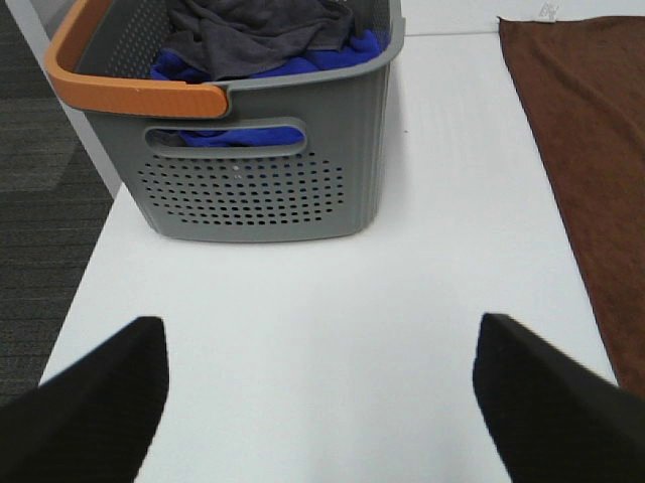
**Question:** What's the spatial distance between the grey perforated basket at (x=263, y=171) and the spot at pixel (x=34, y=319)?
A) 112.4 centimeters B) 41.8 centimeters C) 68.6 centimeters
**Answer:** A)

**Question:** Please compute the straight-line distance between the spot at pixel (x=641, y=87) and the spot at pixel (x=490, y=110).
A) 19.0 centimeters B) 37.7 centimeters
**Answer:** A)

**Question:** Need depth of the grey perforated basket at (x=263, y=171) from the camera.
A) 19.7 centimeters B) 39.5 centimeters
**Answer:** B)

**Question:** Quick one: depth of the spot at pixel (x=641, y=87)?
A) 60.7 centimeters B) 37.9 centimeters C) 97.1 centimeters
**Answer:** A)

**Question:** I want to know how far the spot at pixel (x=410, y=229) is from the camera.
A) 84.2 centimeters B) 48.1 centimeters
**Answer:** B)

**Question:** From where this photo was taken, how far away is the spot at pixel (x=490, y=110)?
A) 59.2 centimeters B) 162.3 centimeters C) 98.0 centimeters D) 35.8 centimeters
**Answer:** A)

